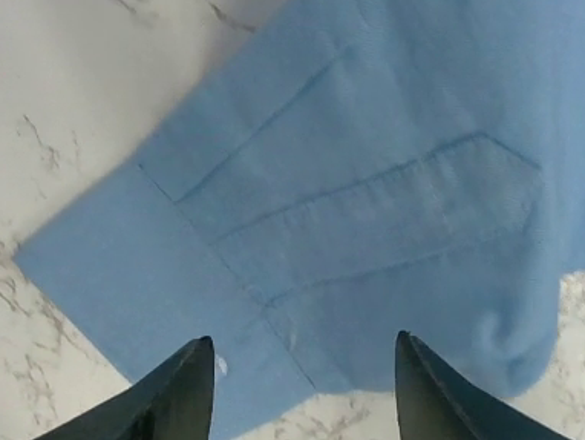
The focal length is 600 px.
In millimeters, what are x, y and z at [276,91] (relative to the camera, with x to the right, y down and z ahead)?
(-5, -41, 196)

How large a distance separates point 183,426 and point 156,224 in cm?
10.8

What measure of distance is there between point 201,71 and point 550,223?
13.1cm

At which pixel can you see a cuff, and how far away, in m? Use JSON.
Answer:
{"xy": [160, 290], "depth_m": 0.215}

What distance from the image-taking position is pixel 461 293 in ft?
0.722

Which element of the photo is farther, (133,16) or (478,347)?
(478,347)

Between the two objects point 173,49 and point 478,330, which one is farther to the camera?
point 478,330

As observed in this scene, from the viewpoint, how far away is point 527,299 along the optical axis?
221mm

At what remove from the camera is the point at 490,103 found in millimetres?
200

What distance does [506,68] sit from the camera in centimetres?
19.7

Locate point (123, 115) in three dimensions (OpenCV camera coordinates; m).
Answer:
(-0.054, -0.033, 0.197)

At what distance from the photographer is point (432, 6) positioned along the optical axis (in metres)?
0.190

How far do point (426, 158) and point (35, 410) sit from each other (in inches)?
6.86

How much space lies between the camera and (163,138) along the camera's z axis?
199 mm

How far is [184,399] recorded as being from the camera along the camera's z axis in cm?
11.1

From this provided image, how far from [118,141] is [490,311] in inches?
5.75

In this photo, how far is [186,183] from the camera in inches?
8.02
